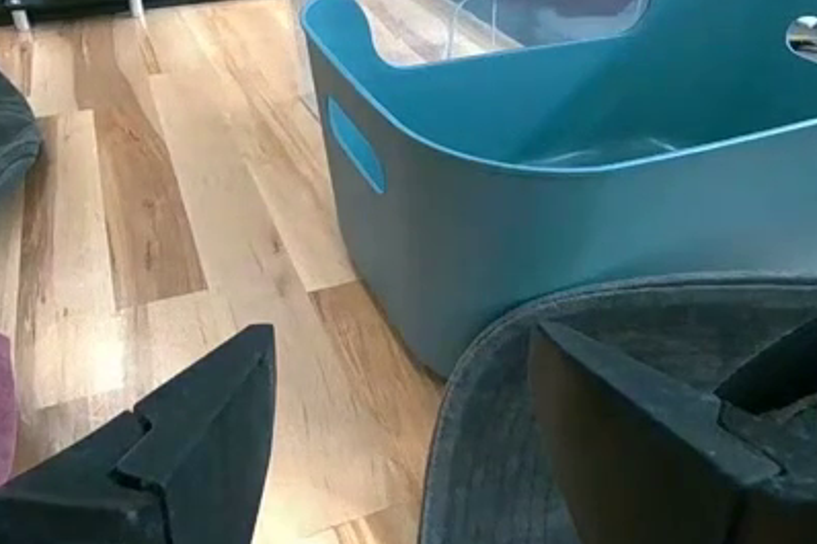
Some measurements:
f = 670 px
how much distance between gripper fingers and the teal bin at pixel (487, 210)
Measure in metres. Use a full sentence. The teal bin is located 0.096 metres from the end effector's fingertips.
